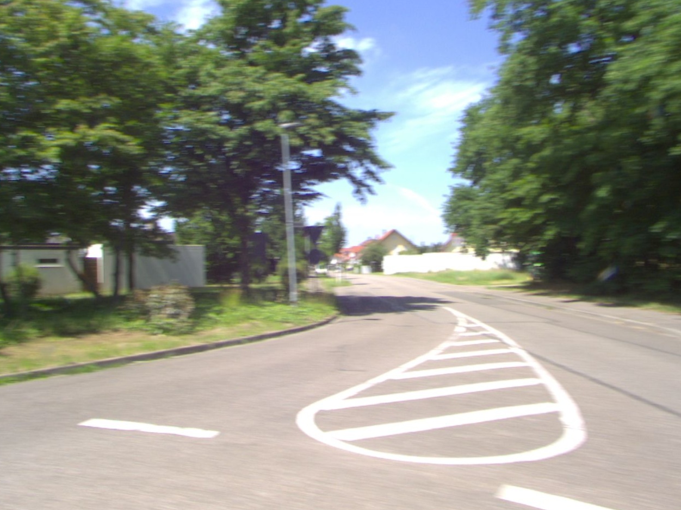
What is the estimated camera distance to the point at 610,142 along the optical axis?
16380 mm

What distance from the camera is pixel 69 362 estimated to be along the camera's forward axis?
8.06 m

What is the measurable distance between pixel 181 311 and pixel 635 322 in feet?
35.2

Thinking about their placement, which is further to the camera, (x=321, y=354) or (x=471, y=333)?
(x=471, y=333)

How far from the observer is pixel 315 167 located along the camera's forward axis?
19912mm

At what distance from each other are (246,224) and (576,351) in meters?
11.8

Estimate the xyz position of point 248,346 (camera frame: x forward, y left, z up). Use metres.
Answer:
(10.20, 1.79, -1.71)

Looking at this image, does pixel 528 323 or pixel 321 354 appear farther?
pixel 528 323

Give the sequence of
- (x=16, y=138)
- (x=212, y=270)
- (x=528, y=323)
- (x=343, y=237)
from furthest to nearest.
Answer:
1. (x=343, y=237)
2. (x=212, y=270)
3. (x=528, y=323)
4. (x=16, y=138)

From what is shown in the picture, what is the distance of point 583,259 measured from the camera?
23776mm

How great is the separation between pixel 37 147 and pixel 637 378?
12406 mm

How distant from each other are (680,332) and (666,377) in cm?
517

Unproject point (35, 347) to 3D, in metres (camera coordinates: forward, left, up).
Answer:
(8.95, 5.29, -1.54)

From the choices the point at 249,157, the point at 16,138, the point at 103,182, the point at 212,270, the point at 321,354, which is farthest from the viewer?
the point at 212,270

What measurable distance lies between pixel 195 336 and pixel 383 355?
158 inches

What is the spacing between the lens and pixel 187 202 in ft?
51.2

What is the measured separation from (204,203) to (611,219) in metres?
13.9

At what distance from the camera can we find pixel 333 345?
10.3 metres

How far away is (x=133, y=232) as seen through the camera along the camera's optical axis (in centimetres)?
2029

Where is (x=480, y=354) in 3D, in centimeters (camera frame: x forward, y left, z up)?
(892, -230, -159)

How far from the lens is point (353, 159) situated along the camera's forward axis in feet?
57.9

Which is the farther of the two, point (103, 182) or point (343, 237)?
point (343, 237)

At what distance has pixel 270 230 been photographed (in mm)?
63688
